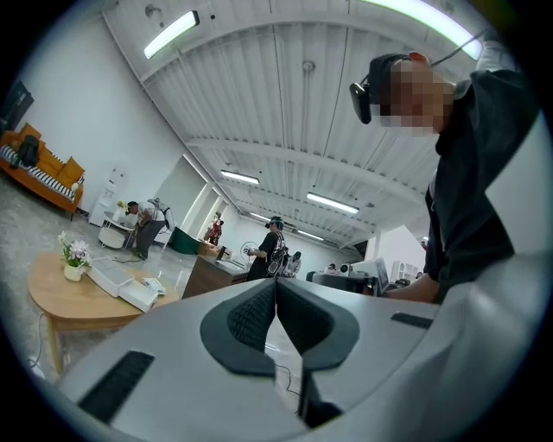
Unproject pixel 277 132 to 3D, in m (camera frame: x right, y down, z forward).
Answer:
(0.040, -1.484, 2.025)

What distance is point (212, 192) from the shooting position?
16.633 ft

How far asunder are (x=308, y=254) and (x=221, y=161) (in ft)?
15.191

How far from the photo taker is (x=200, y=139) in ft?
8.995

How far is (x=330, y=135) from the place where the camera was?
5.595ft

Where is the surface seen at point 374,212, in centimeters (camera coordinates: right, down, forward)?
(261.0, -12.6, 294.2)

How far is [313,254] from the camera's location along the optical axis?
510.7cm

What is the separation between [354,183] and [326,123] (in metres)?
1.405

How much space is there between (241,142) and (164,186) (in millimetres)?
2550

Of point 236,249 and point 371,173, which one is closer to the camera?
point 371,173

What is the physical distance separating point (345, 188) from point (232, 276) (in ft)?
9.086

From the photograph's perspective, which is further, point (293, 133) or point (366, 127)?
point (293, 133)

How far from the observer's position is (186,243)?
3.617 metres

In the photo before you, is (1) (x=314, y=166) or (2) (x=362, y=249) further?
(2) (x=362, y=249)

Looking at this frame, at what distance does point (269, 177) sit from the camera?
3.480 meters

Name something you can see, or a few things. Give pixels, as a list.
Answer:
- small flower pot (74, 259)
- low wooden table (60, 301)

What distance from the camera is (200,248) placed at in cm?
446.4

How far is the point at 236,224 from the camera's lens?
5.408 m
